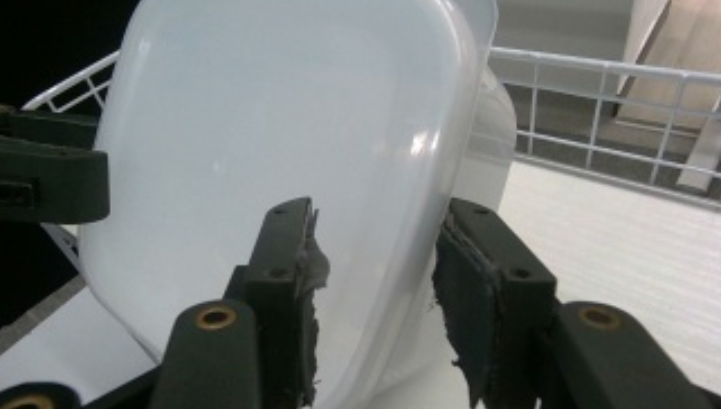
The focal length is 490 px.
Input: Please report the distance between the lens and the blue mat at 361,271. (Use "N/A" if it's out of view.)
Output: N/A
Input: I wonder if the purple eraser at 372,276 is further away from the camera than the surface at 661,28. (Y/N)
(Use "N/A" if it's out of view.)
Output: N/A
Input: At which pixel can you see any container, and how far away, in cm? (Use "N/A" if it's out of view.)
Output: 288,111, 15.0 centimetres
